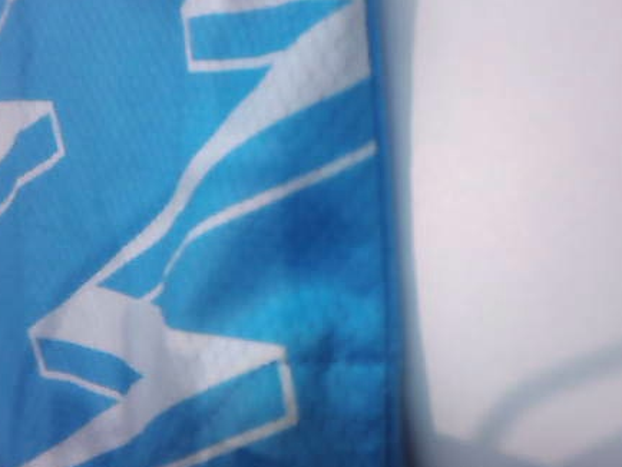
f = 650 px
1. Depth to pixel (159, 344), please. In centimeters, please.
13.4 cm
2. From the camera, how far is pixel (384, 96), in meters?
0.107 m
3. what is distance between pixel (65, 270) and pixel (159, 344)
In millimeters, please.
41 mm
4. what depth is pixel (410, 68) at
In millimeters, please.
107 mm
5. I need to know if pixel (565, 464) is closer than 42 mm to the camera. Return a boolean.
false
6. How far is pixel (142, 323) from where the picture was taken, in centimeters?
14.4 cm
